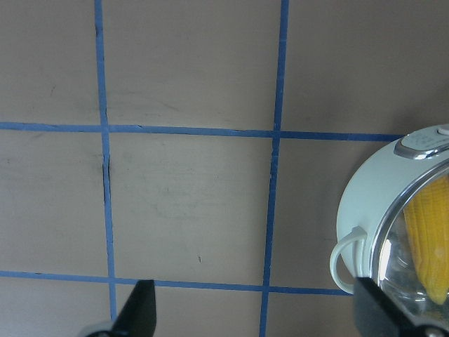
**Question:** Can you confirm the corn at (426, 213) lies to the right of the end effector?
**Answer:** yes

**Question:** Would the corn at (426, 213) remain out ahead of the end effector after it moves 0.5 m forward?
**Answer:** no

